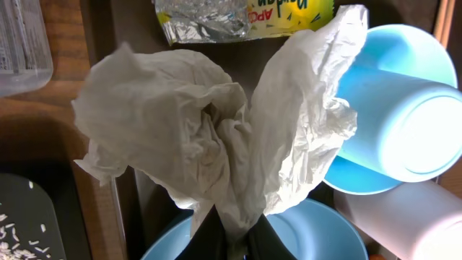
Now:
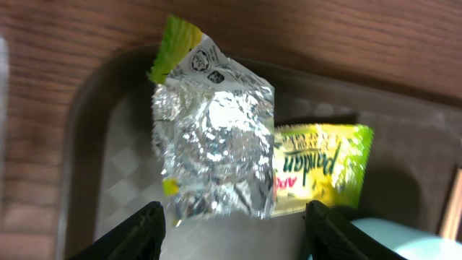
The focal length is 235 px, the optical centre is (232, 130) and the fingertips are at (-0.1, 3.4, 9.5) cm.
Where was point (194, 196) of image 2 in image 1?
[183, 23]
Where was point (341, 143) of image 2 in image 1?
out of view
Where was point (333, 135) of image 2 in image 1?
out of view
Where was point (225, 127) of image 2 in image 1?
out of view
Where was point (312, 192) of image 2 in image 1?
[289, 22]
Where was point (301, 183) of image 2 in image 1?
[276, 14]
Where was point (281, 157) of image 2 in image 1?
out of view
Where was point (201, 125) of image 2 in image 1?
out of view
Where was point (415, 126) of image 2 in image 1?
out of view
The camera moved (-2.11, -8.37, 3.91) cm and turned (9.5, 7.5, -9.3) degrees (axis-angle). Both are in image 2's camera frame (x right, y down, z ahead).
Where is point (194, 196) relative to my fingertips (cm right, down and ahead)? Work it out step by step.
In image 1: (183, 23)
Lens distortion: small
Corrected for the turn = (183, 23) rotated by (-9.5, -7.5, 9.3) degrees = (169, 56)
Shift in y = 56 − 196 = -140 px
Pixels from centre = 56 − 130 = -74 px
Depth = (focal length × move down − pixels from centre × move ahead) / shift = (235 × (-8.37) − (-74) × 3.91) / (-140) = (-1966.95 − (-289.34)) / (-140) = -1677.61 / (-140) = 12.0 cm
Right of the camera = (x − centre x) × depth / focal length = (194 − 232) × 12.0 / 235 = -1.9 cm
Down from the camera = (y − centre y) × depth / focal length = (196 − 130) × 12.0 / 235 = 3.4 cm
From the fingertips = (right, down, depth) − fingertips = (-1.9, 3.4, 12.0) − (-0.1, 3.4, 9.5) = (-1.8, 0.0, 2.5) cm
Between the fingers? no
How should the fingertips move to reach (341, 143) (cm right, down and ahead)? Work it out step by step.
In image 1: out of view, so can't triangulate
Estimated depth ≈ 15.5 cm
Right of the camera = (x − centre x) × depth / focal length = (341 − 232) × 15.5 / 235 = 7.2 cm
Down from the camera = (y − centre y) × depth / focal length = (143 − 130) × 15.5 / 235 = 0.9 cm
From the fingertips = (right, down, depth) − fingertips = (7.2, 0.9, 15.5) − (-0.1, 3.4, 9.5) = (7.3, -2.5, 6.0) cm
Between the fingers? no
